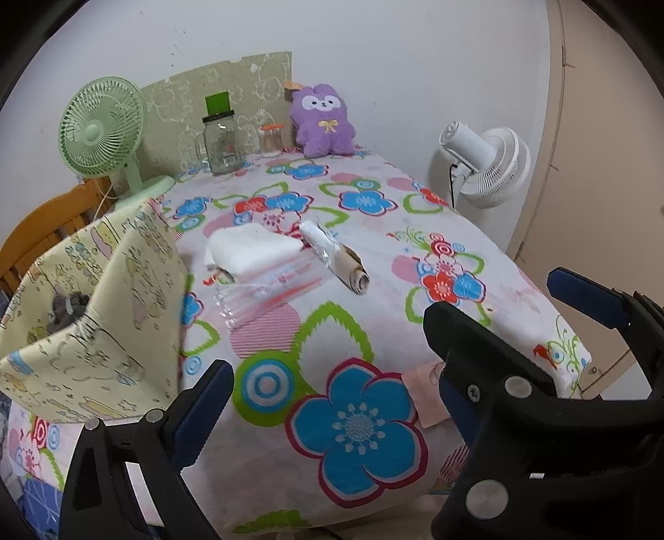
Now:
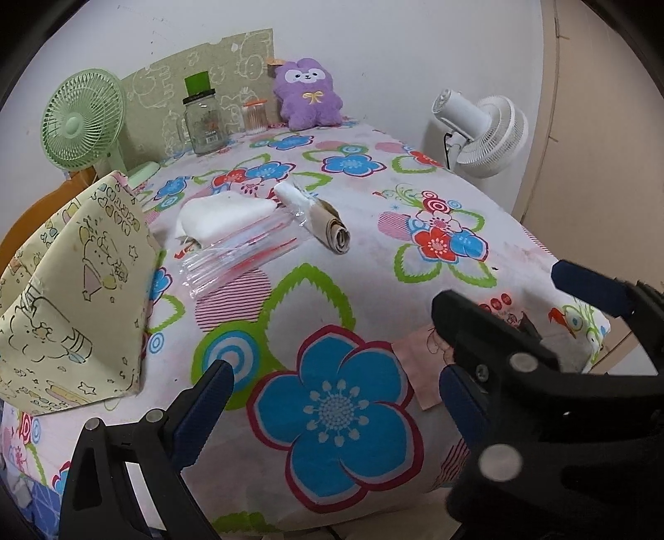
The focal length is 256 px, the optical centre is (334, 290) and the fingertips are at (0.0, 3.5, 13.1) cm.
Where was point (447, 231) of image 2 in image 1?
[451, 275]
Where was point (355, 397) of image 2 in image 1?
[374, 416]
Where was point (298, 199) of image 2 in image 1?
[323, 241]
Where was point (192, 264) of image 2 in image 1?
[228, 297]
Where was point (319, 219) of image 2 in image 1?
[344, 264]
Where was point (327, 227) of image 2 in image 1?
[351, 272]
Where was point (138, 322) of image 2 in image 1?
[175, 346]
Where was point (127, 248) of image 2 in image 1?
[164, 275]
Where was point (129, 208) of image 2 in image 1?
[164, 236]
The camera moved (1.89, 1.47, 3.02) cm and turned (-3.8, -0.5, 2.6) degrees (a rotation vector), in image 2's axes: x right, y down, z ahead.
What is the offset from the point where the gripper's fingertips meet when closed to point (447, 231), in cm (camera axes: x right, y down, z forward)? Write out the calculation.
Match in image 1: (451, 275)
Lens distortion: too large to triangulate
Depth: about 18.9 cm
Right of the camera: about 9.1 cm
Down from the camera: about -4.7 cm
From the fingertips = (right, down, depth) - fingertips = (9.1, -4.7, 18.9) - (0.0, 3.5, 13.1) = (9.1, -8.2, 5.8) cm
Between the fingers? no
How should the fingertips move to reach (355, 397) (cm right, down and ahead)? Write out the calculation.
Match in image 1: (374, 416)
Lens distortion: too large to triangulate
Depth: about 11.7 cm
Right of the camera: about 1.0 cm
Down from the camera: about 5.2 cm
From the fingertips = (right, down, depth) - fingertips = (1.0, 5.2, 11.7) - (0.0, 3.5, 13.1) = (1.0, 1.7, -1.4) cm
Between the fingers? maybe
